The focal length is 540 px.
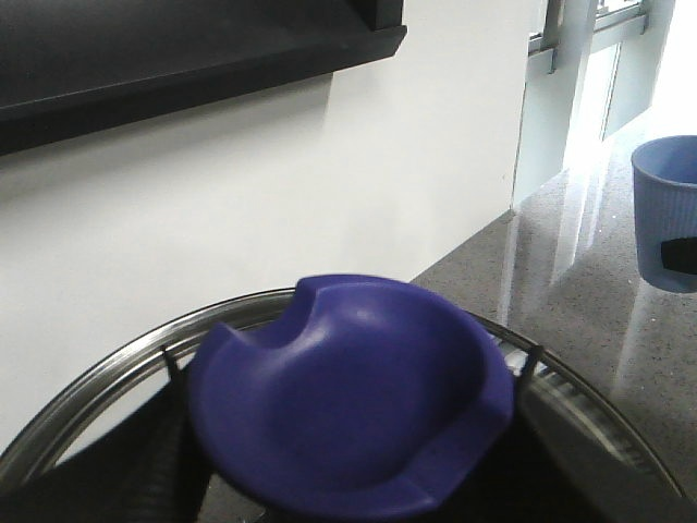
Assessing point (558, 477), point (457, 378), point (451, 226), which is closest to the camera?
point (558, 477)

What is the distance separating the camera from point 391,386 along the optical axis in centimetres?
10.0

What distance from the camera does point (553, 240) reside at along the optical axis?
764 millimetres

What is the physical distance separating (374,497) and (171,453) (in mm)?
30

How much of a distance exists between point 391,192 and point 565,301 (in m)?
0.251

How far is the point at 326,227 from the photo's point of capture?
0.526 metres

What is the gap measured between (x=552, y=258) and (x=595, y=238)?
0.092 metres

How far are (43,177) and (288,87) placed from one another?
0.195 meters

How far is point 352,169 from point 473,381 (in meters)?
0.443

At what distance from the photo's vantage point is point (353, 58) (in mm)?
385

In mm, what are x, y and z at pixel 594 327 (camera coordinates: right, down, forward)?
(272, 97, 600)

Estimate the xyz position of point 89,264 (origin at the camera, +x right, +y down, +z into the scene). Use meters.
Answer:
(-0.168, 0.016, 0.351)

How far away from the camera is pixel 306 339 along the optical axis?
105mm

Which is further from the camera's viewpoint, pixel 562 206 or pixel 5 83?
pixel 562 206

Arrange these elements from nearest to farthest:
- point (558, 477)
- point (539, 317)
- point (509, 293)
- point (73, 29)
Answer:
point (558, 477)
point (73, 29)
point (539, 317)
point (509, 293)

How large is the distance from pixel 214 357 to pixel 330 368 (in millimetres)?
22

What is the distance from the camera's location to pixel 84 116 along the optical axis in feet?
0.852

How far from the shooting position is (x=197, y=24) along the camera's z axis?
0.991 feet

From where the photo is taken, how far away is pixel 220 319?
0.191m

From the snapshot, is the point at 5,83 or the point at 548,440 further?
the point at 5,83

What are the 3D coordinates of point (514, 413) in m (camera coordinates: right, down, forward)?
(0.026, 0.028, 0.086)

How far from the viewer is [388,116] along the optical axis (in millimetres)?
543

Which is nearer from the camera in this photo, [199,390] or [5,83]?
[199,390]
